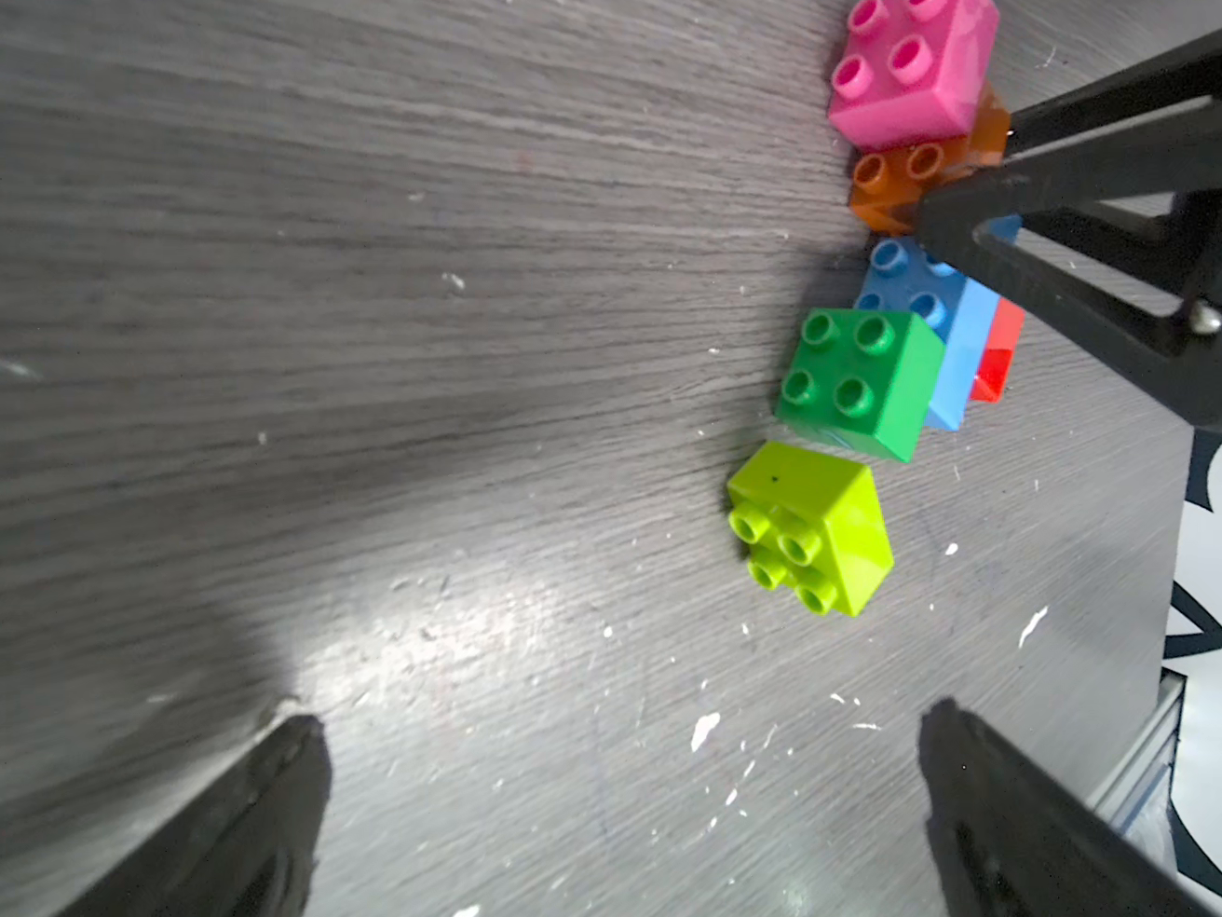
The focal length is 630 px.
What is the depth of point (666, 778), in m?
0.164
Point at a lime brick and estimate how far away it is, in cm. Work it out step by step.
Pixel: (821, 508)
Edge pixels: (730, 510), (892, 552)
Span in the image = √((892 - 730)² + (552 - 510)²) = 167 px
Real span ≈ 4.1 cm
Distance from the camera = focal length × real span / span in the image = 630 × 4.1 / 167 = 15.5 cm
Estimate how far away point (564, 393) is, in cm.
13.0
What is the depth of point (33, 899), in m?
0.087
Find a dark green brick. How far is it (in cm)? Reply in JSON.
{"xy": [854, 382], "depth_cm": 15.3}
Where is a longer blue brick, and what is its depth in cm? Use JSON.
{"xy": [957, 363], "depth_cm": 16.6}
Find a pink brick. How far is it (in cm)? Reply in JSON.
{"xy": [912, 53], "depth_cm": 15.2}
